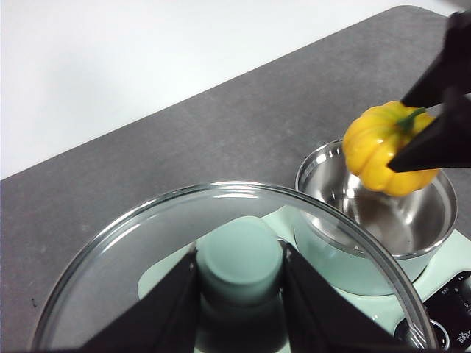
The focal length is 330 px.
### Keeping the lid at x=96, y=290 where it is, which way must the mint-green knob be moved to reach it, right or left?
Left

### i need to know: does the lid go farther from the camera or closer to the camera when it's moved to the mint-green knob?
Closer

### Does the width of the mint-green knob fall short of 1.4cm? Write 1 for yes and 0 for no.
0

